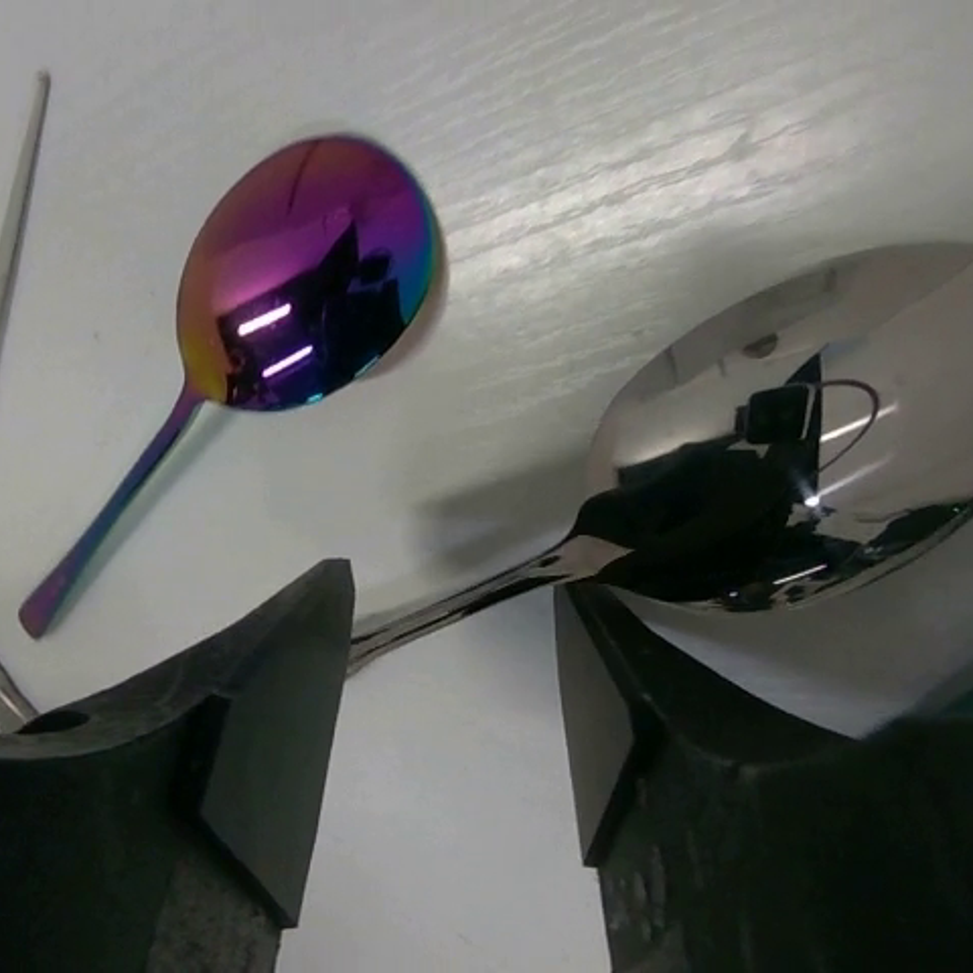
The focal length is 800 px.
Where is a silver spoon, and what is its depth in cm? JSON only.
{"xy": [832, 424], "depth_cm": 10.6}
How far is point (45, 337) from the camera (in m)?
0.20
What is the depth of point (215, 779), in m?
0.08
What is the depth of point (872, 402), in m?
0.10
